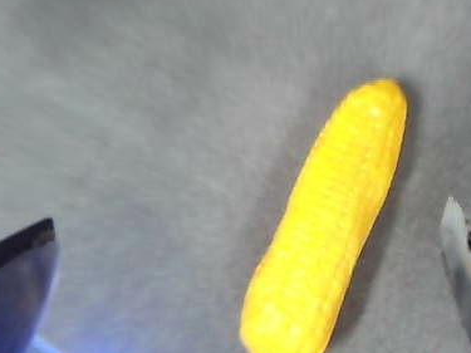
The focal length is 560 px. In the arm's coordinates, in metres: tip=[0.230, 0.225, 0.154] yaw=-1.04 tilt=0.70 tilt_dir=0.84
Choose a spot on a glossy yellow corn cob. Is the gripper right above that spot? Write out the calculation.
Glossy yellow corn cob: at (299, 284)
Going straight down, the gripper lands at: (327, 266)
Gap right in the image ≈ -0.006 m
Gap up in the image ≈ -0.009 m
Image right, in the arm's axes = (cos(yaw), sin(yaw)) = (cos(-1.04), sin(-1.04)) = (0.506, -0.862)
Image up, in the arm's axes = (-sin(yaw), cos(yaw)) = (0.862, 0.506)
Move = gap right × image right + gap up × image up = -0.006 × (0.506, -0.862) + (-0.009) × (0.862, 0.506) = (-0.011, 0.001) m
Target = tip + move = (0.230, 0.225) + (-0.011, 0.001) = (0.219, 0.226) m
Length of the move = √((-0.011)² + 0.001²) = 0.011 m
Lined up (within 0.02 m)? 0.011 < 0.02, so yes
